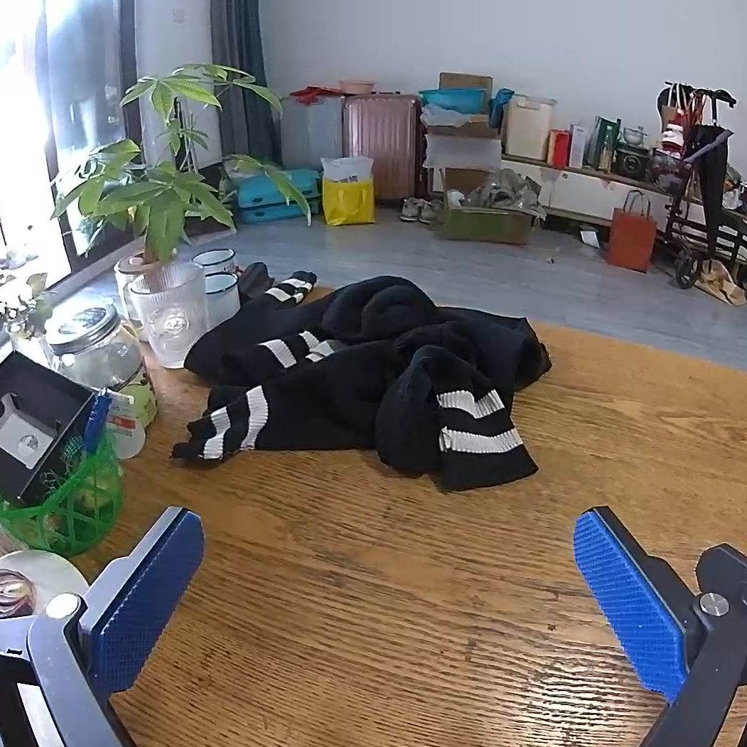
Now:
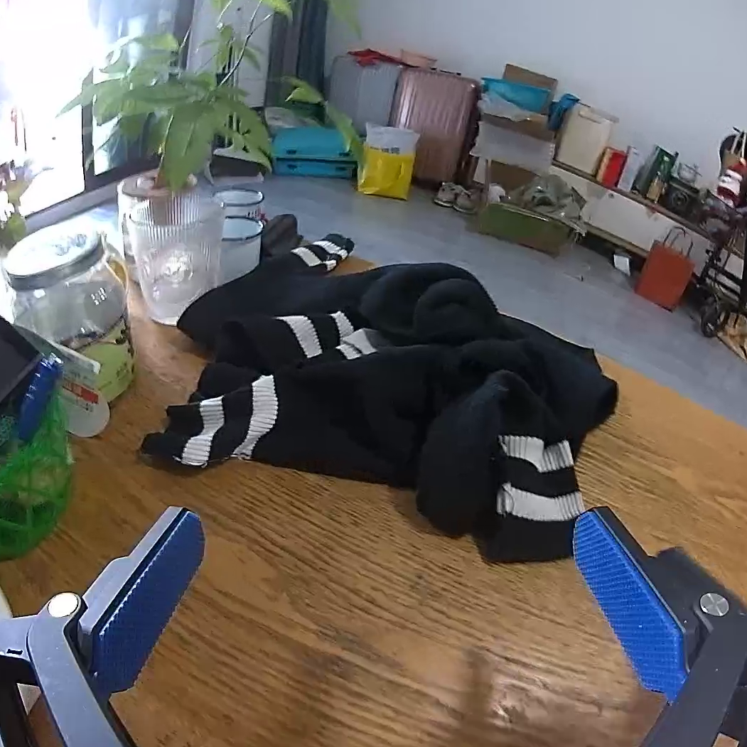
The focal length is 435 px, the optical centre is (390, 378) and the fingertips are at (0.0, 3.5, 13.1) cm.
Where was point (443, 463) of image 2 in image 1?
[391, 423]
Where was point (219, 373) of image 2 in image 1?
[222, 393]
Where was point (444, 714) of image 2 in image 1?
[420, 606]
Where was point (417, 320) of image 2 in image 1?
[365, 324]
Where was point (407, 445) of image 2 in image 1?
[369, 418]
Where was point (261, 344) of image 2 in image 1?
[250, 366]
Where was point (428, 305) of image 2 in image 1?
[375, 311]
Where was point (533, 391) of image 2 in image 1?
[459, 357]
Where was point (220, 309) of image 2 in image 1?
[215, 347]
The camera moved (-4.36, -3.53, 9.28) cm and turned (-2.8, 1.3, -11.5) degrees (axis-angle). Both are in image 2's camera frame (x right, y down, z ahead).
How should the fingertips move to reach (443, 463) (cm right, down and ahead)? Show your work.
In image 1: (391, 423)
Lens distortion: small
With the camera's turn undone = (391, 423) rotated by (2.8, -1.3, 11.5) degrees = (374, 400)
Parallax in x = 374 - 443 = -69 px
Pixels from centre = 374 - 390 = -16 px
Depth = (focal length · move right - pixels from centre · move ahead) / parallax = (435 · (-4.36) - (-16) · 9.28) / (-69) = (-1896.6 - (-148.48)) / (-69) = -1748.12 / (-69) = 25.3 cm
Right of the camera = (x - centre x) · depth / focal length = (443 - 390) · 25.3 / 435 = 3.1 cm
Down from the camera = (y - centre y) · depth / focal length = (463 - 378) · 25.3 / 435 = 4.9 cm
From the fingertips = (right, down, depth) - fingertips = (3.1, 4.9, 25.3) - (0.0, 3.5, 13.1) = (3.1, 1.4, 12.2) cm
Would the fingertips close on that exact spot? no
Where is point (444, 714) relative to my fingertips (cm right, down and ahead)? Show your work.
In image 1: (420, 606)
Lens distortion: too large to triangulate
Depth ≈ 17.4 cm
Right of the camera ≈ 2.8 cm
Down from the camera ≈ 17.4 cm
From the fingertips = (right, down, depth) - fingertips = (2.8, 17.4, 17.4) - (0.0, 3.5, 13.1) = (2.8, 13.9, 4.3) cm
Would the fingertips close on that exact spot? no
